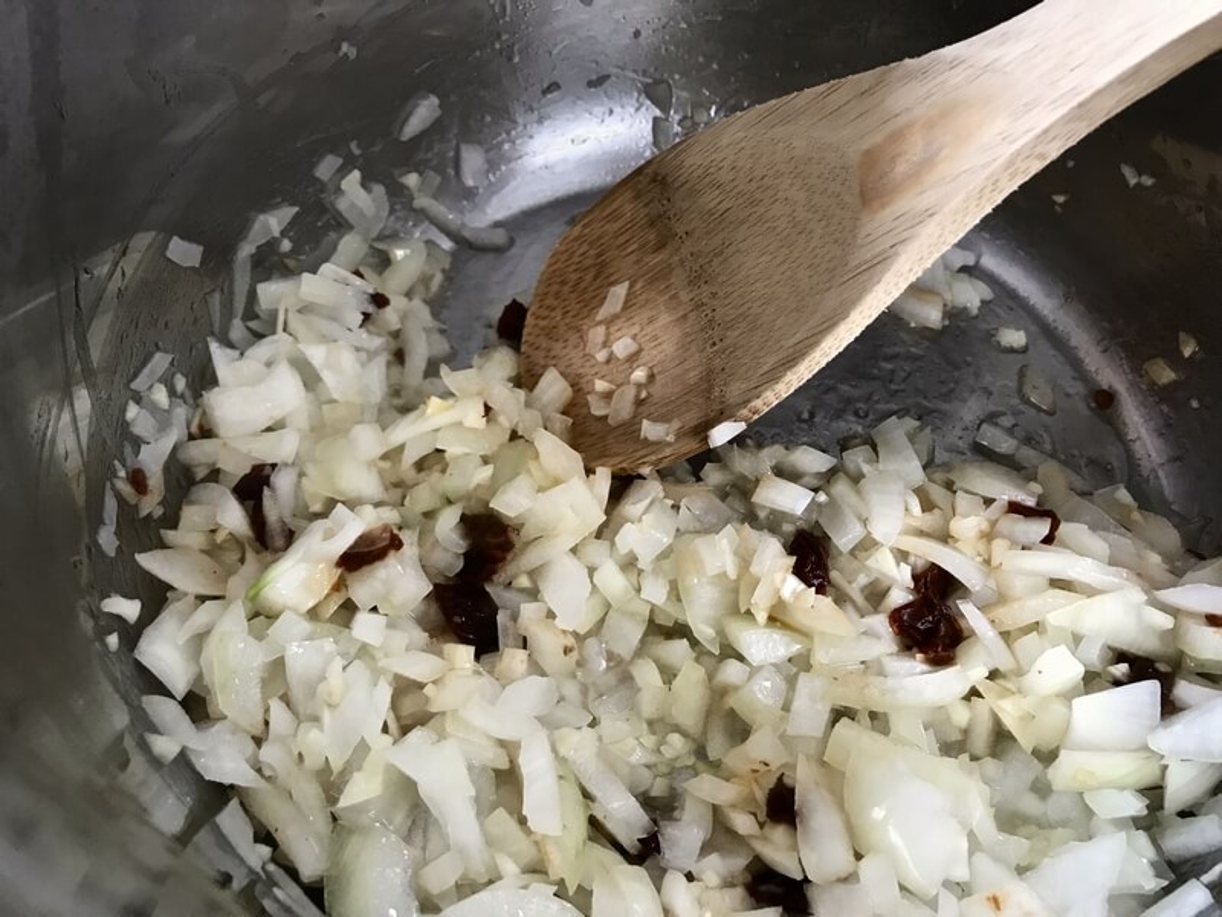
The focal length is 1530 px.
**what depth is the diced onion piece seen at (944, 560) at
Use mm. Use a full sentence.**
The estimated depth of the diced onion piece seen at (944, 560) from the camera is 293 millimeters.

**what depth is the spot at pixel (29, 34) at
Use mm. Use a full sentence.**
From where the picture was taken, the spot at pixel (29, 34) is about 259 millimeters away.

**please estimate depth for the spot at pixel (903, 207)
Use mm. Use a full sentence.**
The spot at pixel (903, 207) lies at roughly 260 millimeters from the camera.

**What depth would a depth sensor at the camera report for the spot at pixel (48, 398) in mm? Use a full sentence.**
Measured from the camera, the spot at pixel (48, 398) is 265 millimeters away.

